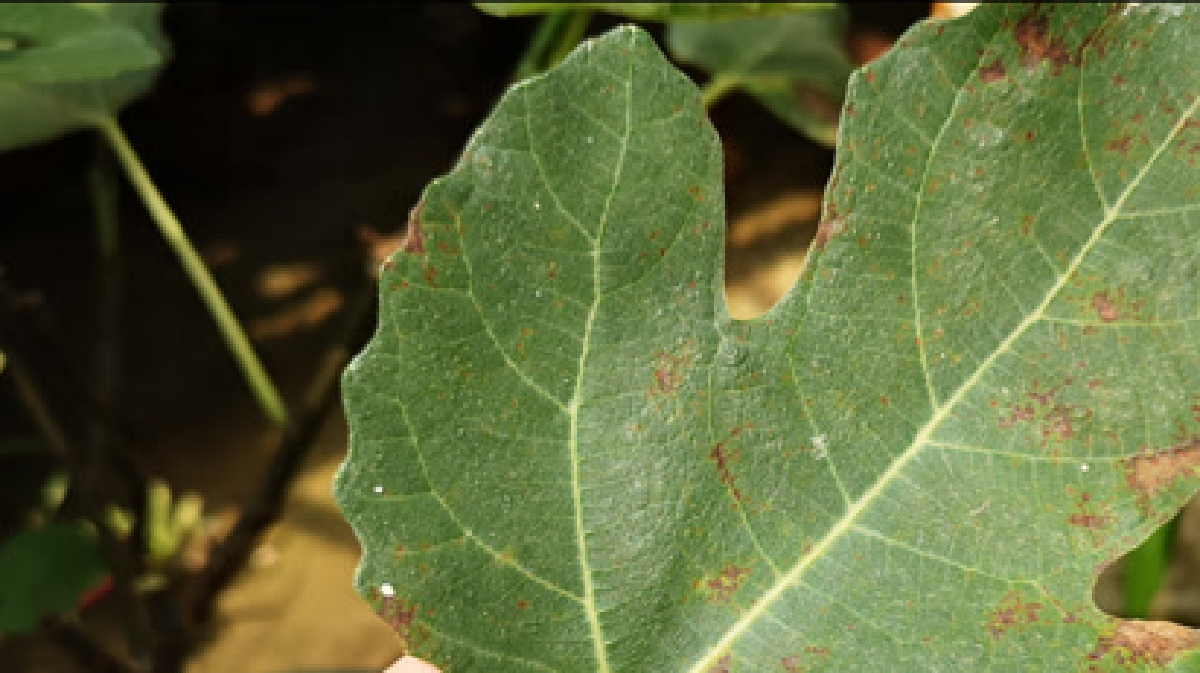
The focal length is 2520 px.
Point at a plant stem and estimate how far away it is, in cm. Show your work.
Pixel: (196, 275)
Edge pixels: (109, 120), (286, 423)
Size in the image = √((286 - 109)² + (423 - 120)²) = 351 px
Physical size ≈ 8.8 cm
Depth = focal length × physical size / size in the image = 2520 × 8.8 / 351 = 63.2 cm
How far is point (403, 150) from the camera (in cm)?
108.9
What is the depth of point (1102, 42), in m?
0.403
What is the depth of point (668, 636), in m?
0.415
